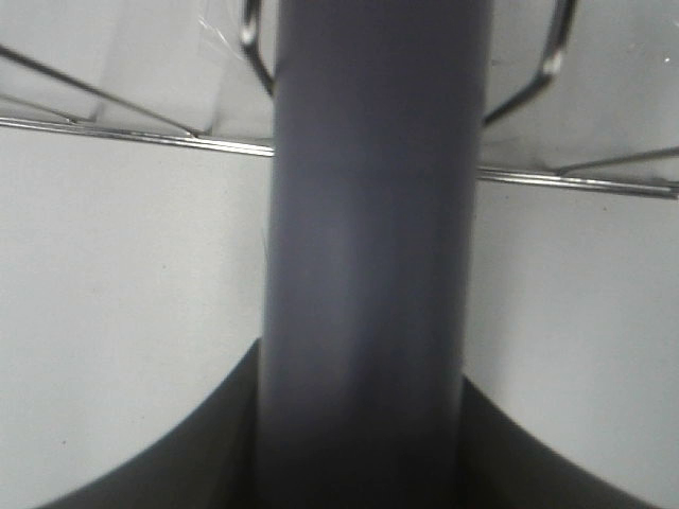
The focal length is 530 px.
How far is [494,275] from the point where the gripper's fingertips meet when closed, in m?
0.082

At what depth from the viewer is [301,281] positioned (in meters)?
0.081

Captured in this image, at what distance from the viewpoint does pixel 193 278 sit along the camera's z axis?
186 millimetres

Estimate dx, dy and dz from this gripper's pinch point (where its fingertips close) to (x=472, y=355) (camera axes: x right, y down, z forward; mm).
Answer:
(46, 10, 65)

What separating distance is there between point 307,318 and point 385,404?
0.017m

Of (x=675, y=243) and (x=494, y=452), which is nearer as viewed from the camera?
(x=494, y=452)

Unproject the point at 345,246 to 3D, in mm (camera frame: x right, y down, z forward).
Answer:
(1, 2, 78)

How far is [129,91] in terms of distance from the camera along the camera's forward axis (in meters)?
0.178

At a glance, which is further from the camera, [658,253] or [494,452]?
[658,253]

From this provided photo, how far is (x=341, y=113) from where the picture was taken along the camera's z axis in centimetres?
7.7

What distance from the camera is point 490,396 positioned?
0.187 m

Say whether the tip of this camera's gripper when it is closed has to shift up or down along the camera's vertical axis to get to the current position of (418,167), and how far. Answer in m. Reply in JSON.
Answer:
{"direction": "up", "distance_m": 0.042}

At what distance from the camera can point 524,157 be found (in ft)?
0.575

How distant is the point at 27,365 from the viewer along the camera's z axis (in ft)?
0.635

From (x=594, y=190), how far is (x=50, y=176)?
18.3 centimetres

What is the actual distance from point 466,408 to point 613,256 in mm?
118

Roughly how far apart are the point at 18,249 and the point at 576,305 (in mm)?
194

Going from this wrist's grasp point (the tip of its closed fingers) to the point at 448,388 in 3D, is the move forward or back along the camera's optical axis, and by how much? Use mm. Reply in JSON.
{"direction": "back", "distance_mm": 30}

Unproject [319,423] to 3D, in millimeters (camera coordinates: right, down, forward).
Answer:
(-3, 28, 79)

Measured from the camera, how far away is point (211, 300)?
0.187 m

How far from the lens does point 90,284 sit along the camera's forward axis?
18.9cm

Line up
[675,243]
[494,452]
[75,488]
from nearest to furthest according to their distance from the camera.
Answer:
[494,452] → [675,243] → [75,488]

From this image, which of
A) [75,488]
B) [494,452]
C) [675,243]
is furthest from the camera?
[75,488]

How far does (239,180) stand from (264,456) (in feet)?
0.375

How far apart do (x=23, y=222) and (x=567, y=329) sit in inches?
7.53

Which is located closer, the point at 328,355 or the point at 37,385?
the point at 328,355

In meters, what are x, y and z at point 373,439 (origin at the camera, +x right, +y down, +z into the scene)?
(0.005, 0.030, 0.079)
